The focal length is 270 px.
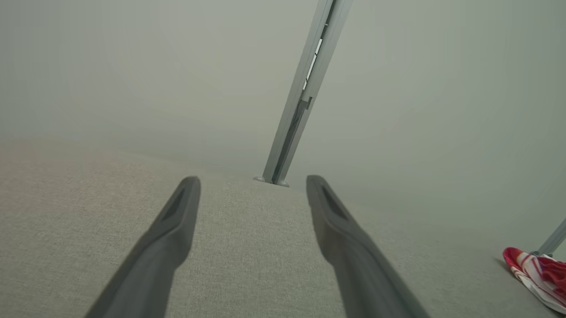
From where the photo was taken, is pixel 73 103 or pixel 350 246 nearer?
pixel 350 246

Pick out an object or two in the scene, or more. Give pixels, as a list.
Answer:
- garment (556, 284)

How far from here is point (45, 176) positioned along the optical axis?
0.987 ft

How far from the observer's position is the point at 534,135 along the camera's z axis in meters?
0.81

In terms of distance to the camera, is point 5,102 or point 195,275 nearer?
point 195,275

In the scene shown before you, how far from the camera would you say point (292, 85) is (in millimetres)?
696

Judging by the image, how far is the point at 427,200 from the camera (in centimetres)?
87.5

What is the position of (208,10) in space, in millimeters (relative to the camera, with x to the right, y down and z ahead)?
(-172, -345, 605)

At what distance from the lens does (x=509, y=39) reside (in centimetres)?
70.2

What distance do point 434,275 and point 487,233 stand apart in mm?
764

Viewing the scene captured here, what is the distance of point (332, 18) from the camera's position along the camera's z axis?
0.65 metres

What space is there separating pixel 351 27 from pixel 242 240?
587 millimetres

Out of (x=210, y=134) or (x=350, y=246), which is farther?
(x=210, y=134)

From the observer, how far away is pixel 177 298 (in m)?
0.21

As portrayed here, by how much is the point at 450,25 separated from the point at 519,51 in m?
0.20

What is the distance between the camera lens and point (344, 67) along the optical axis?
2.297ft

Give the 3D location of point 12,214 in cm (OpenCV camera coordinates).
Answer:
(-27.0, 5.5, 23.1)

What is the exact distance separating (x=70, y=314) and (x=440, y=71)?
85.5 cm
